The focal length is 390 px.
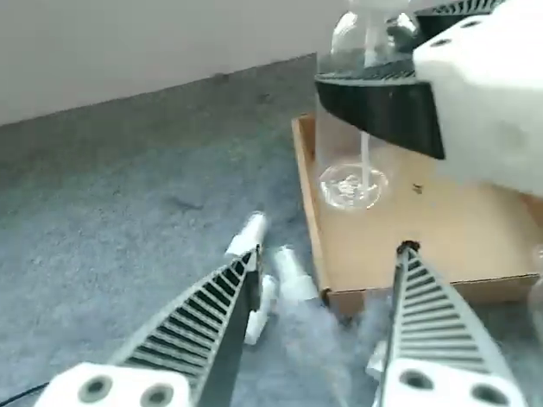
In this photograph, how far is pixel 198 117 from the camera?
40.1cm

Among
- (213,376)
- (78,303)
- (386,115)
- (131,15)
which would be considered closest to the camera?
(213,376)

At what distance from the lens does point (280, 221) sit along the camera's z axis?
0.297 meters

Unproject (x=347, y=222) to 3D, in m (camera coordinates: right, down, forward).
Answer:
(0.055, 0.014, 0.282)

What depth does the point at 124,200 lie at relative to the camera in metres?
0.343

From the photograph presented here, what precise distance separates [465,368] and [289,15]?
0.400m

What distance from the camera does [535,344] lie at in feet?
0.693

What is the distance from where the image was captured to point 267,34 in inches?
16.44

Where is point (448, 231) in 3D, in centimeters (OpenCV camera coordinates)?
(11.9, 1.9, 26.4)

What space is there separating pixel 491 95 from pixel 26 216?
381 millimetres

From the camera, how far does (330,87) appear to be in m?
0.135

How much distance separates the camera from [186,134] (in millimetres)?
387

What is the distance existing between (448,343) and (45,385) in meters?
0.259

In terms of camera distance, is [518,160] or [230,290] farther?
[230,290]

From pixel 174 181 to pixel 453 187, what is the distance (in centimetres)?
22.7

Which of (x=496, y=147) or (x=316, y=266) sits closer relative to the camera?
(x=496, y=147)

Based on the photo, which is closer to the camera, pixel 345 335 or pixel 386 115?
pixel 386 115

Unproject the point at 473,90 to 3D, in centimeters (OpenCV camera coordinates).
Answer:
(4.4, -2.5, 8.6)

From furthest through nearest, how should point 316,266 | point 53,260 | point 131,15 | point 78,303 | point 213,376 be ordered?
1. point 131,15
2. point 53,260
3. point 78,303
4. point 316,266
5. point 213,376

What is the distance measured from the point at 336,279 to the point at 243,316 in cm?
14.9

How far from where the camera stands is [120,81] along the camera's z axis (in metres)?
0.438

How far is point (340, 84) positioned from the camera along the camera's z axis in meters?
0.128

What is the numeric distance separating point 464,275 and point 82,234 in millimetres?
289
